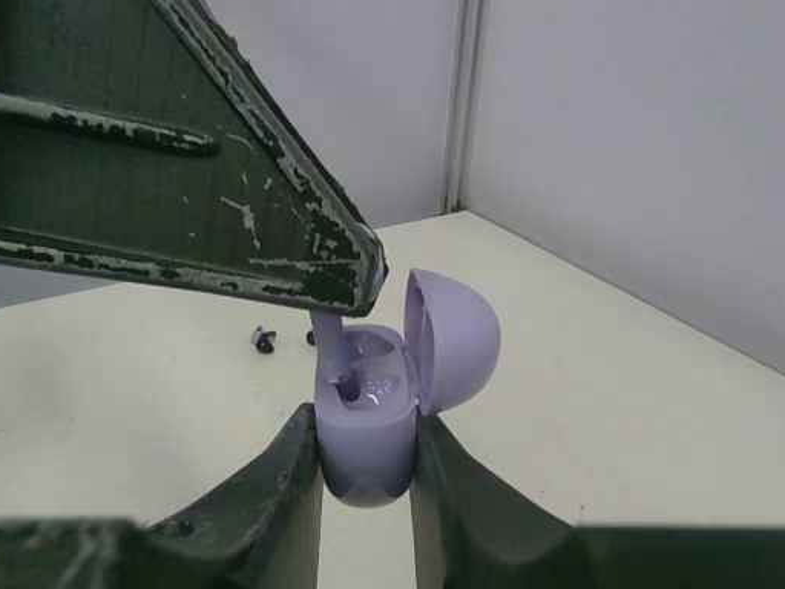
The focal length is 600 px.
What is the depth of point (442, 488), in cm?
9.3
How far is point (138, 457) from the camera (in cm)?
43.3
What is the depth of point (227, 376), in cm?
52.0
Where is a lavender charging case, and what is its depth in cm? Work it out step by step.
Pixel: (428, 373)
Opposite edges: (324, 477), (467, 287)
Span in pixels = √((467 - 324)² + (477 - 287)²) = 238 px
Real span ≈ 4.8 cm
Distance = focal length × real span / span in pixels = 600 × 4.8 / 238 = 12.1 cm
